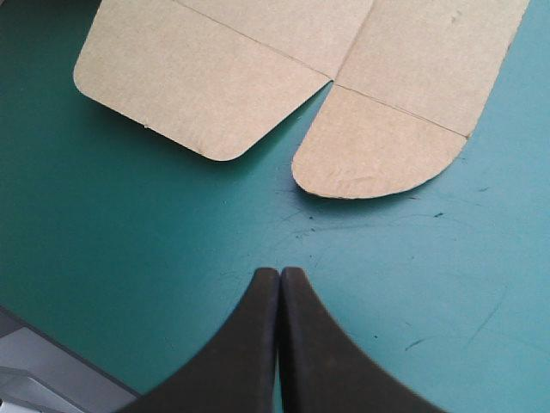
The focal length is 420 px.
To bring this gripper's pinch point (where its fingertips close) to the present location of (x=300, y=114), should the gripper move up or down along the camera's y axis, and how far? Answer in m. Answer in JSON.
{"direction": "up", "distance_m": 0.083}

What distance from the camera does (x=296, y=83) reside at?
0.984ft

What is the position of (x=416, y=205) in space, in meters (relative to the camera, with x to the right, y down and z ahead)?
(0.091, 0.012, 0.273)

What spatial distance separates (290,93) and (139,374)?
208 millimetres

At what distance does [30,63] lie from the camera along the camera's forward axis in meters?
0.337

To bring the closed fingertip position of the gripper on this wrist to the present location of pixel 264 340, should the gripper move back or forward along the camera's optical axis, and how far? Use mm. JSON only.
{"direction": "back", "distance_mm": 41}

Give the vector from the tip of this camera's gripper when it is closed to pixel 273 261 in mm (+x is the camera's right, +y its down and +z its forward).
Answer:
(-2, 16, 151)

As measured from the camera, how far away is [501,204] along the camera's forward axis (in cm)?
26.7

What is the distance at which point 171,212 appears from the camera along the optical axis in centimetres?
29.1

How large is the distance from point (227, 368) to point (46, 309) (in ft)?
0.853

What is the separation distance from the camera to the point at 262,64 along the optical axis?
1.003 feet

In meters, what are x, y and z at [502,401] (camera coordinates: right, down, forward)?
(0.127, 0.119, 0.238)

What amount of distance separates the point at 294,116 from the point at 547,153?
6.46 inches

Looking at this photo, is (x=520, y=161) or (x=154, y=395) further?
(x=520, y=161)

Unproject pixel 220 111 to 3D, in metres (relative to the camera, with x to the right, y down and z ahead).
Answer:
(-0.037, -0.052, 0.296)

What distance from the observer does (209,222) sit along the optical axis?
11.25 inches

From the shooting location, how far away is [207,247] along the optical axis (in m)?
0.281

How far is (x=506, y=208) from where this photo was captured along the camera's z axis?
0.266 meters

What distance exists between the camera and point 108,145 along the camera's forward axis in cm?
31.0

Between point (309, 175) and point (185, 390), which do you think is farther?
point (309, 175)

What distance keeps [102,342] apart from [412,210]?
0.706 ft

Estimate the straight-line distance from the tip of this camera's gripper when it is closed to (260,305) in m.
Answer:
0.028

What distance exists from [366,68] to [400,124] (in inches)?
1.90

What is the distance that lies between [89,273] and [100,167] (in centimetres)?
7.4

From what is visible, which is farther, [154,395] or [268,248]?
[268,248]
